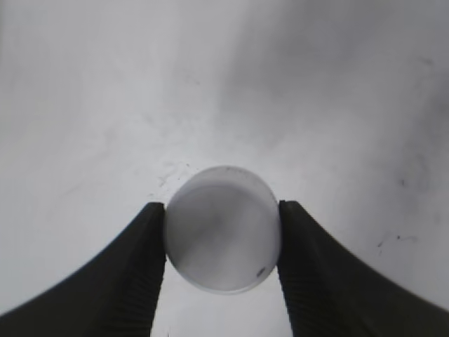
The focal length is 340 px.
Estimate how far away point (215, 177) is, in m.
0.111
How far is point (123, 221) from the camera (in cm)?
20.6
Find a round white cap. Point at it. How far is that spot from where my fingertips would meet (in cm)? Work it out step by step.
Where the fingertips would meet: pixel (222, 228), depth ≈ 12.1 cm
Round white cap: pixel (222, 229), depth ≈ 10.9 cm
Ahead = object depth - fingertip depth = 10.9 - 12.1 = -1.2 cm
Right of the fingertips ≈ 0.0 cm
Down from the fingertips ≈ -0.2 cm
Distance = √(ahead² + right² + down²) = √((-1.2)² + 0.0² + (-0.2)²) = 1.2 cm
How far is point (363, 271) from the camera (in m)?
0.077
